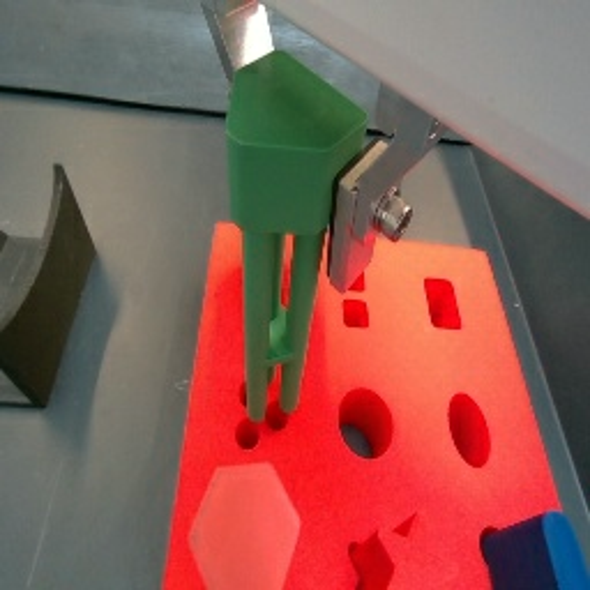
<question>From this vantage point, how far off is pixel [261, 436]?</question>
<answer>Roughly 22.0 cm from the viewpoint.</answer>
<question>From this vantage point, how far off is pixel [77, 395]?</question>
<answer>Roughly 27.4 cm from the viewpoint.</answer>
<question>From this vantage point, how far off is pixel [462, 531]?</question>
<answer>Roughly 20.5 cm from the viewpoint.</answer>
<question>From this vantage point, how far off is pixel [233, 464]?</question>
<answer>Roughly 21.2 cm from the viewpoint.</answer>
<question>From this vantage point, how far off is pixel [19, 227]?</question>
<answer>Roughly 34.1 cm from the viewpoint.</answer>
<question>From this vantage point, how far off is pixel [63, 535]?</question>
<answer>Roughly 23.2 cm from the viewpoint.</answer>
